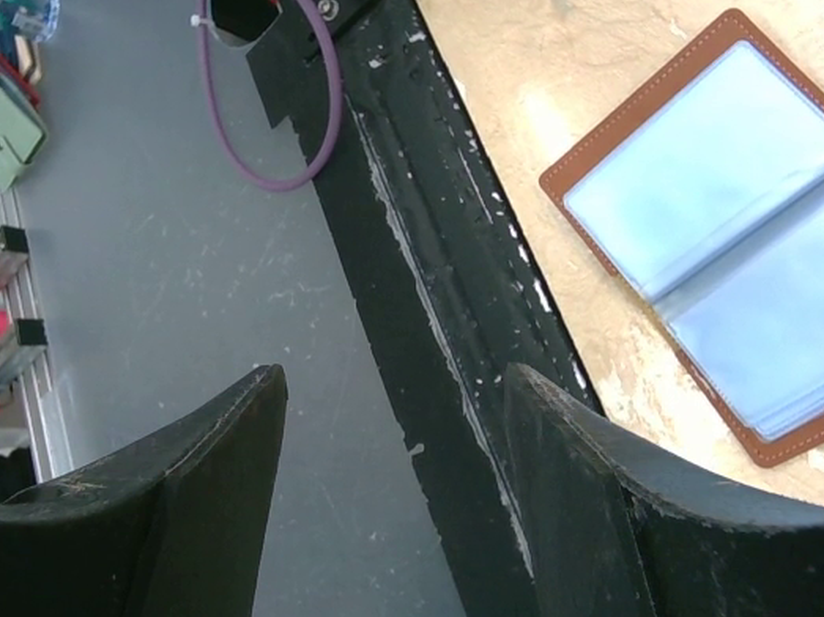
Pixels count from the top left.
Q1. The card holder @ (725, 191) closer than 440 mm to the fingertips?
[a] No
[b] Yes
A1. b

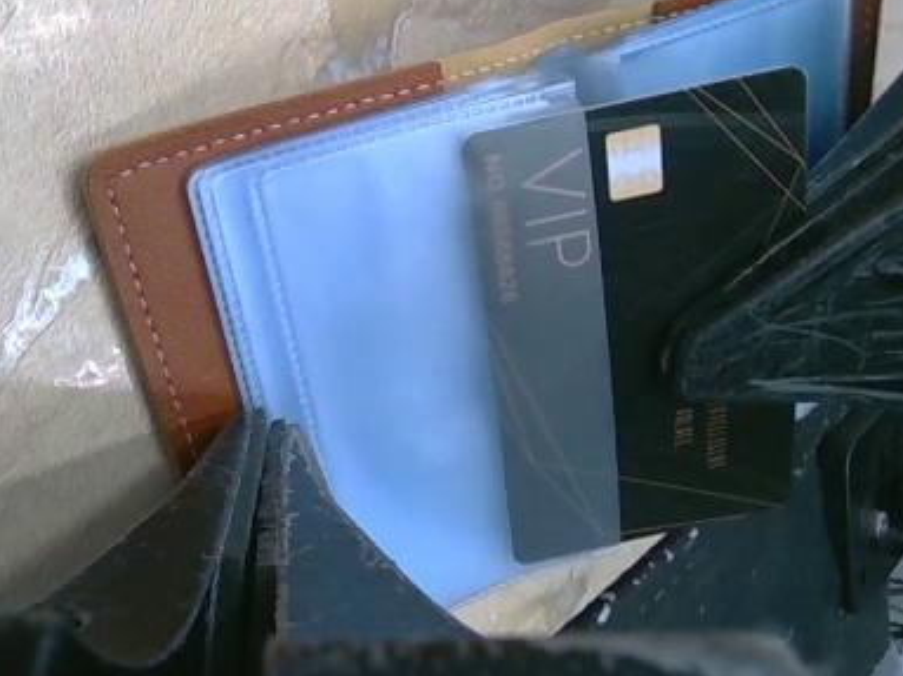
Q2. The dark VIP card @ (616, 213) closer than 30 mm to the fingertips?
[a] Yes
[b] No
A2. b

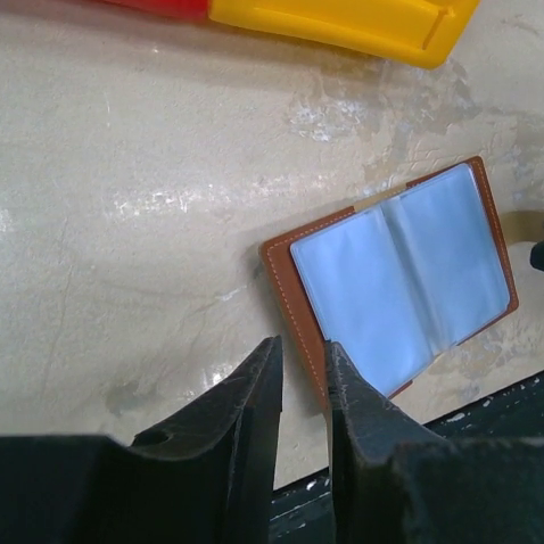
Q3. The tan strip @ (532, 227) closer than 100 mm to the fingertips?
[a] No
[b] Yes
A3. a

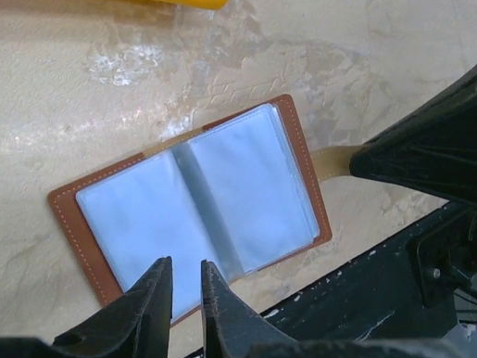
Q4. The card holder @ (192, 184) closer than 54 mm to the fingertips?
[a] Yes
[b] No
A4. b

